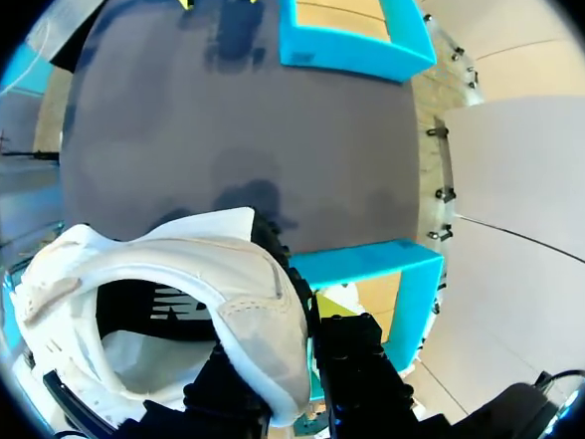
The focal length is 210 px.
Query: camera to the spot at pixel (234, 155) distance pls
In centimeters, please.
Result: Around 37.9 centimeters.
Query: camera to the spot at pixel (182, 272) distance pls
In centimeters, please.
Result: Around 7.7 centimeters.
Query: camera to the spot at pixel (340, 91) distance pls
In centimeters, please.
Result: Around 38.1 centimeters.
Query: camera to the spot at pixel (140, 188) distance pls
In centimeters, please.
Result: Around 35.6 centimeters.
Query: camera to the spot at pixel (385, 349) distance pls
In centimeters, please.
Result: Around 52.2 centimeters.
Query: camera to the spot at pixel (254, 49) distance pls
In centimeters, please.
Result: Around 33.2 centimeters.
